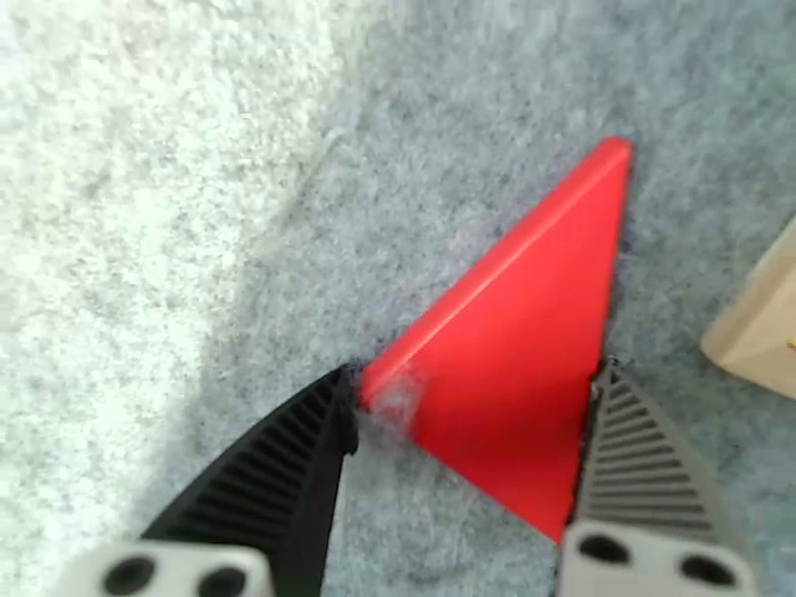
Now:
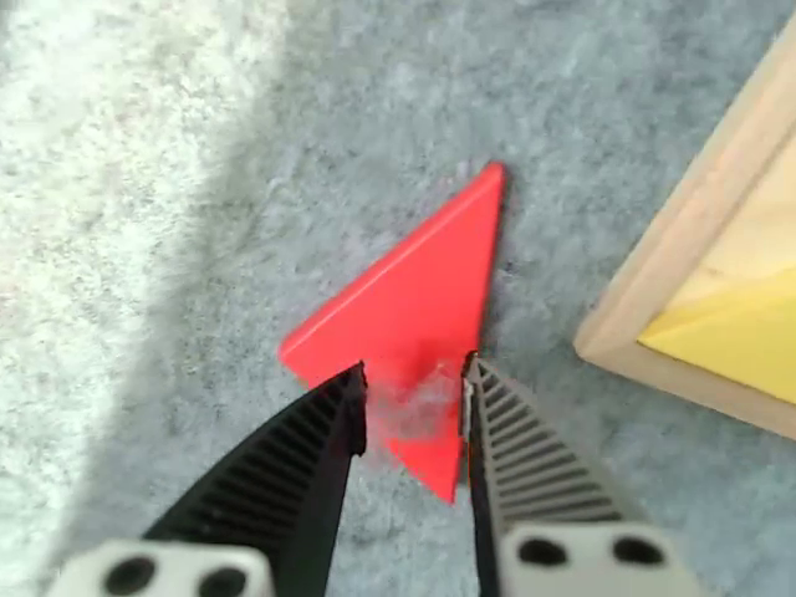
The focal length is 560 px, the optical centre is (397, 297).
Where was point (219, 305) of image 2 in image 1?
[258, 294]
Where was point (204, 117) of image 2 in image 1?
[240, 46]
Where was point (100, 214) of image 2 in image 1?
[106, 176]
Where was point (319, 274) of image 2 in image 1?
[384, 256]
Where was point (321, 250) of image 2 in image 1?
[386, 225]
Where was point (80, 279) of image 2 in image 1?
[81, 260]
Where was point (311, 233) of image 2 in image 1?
[375, 203]
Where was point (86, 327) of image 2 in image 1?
[89, 321]
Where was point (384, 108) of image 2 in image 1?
[477, 38]
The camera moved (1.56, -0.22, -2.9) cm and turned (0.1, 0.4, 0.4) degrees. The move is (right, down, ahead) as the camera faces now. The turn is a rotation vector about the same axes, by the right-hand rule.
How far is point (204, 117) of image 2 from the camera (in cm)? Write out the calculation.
In image 1: (240, 46)
Lens distortion: small
Corrected for the turn = (240, 46) rotated by (-0.1, -0.4, -0.4) degrees = (234, 48)
Shift in y = 48 - 117 = -69 px
Pixels from centre = 48 - 297 = -249 px
Depth = (focal length * move down - pixels from centre * move ahead) / shift = (560 * (-0.22) - (-249) * (-2.9)) / (-69) = (-123.2 - 722.1) / (-69) = -845.3 / (-69) = 12.3 cm
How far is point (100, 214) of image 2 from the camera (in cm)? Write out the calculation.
In image 1: (106, 176)
Lens distortion: small
Corrected for the turn = (106, 176) rotated by (-0.1, -0.4, -0.4) degrees = (100, 179)
Shift in y = 179 - 214 = -35 px
Pixels from centre = 179 - 297 = -118 px
Depth = (focal length * move down - pixels from centre * move ahead) / shift = (560 * (-0.22) - (-118) * (-2.9)) / (-35) = (-123.2 - 342.2) / (-35) = -465.4 / (-35) = 13.3 cm
